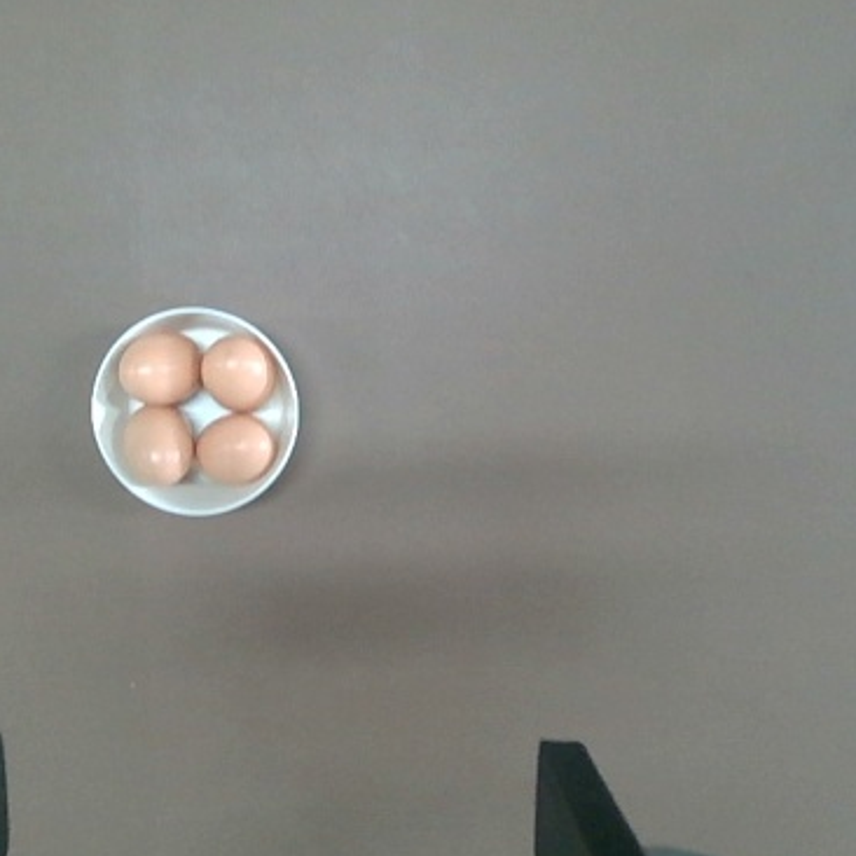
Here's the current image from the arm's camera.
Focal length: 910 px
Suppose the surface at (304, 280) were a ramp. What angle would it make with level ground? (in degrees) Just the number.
0
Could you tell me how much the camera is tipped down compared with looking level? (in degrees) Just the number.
81
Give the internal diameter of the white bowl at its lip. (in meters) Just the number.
0.11
